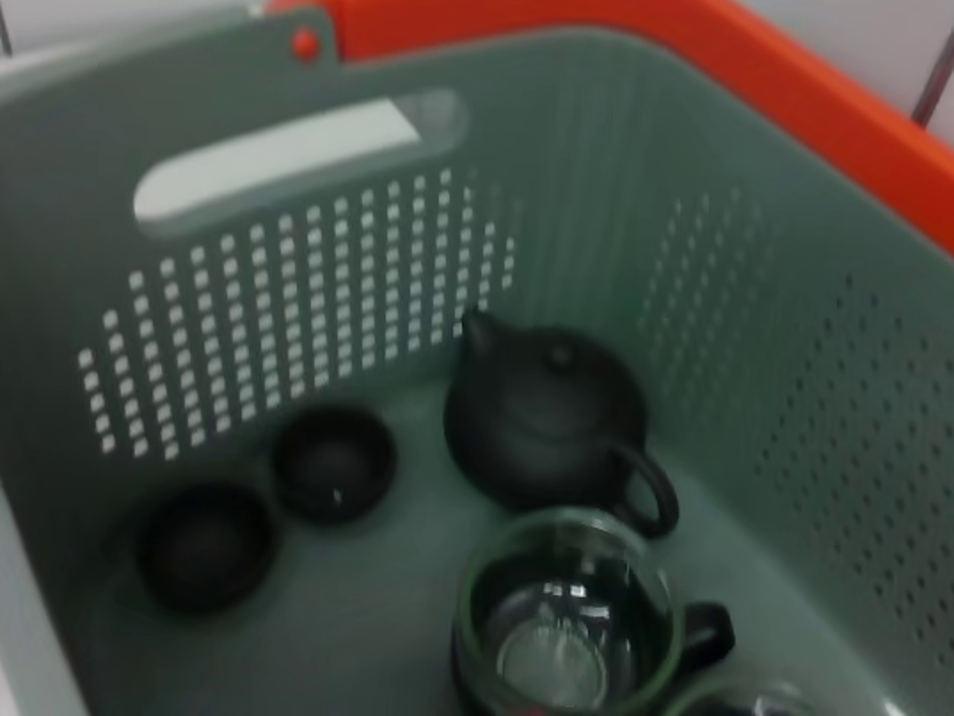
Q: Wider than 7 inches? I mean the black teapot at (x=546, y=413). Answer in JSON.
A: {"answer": false}
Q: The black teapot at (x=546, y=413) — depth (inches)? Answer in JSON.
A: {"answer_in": 16.0}
